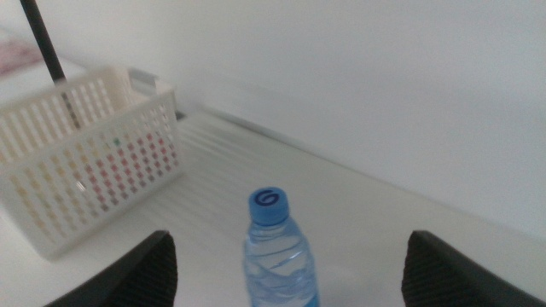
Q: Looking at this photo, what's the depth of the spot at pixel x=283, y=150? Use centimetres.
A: 67.0 centimetres.
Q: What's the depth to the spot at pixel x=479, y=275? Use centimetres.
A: 8.7 centimetres.
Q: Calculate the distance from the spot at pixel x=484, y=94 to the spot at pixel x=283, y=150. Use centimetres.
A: 33.4 centimetres.
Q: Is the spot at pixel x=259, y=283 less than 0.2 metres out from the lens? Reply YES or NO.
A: NO.
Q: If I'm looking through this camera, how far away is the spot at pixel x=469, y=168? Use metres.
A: 0.463 metres.
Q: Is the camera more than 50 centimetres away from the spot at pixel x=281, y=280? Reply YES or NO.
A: NO.
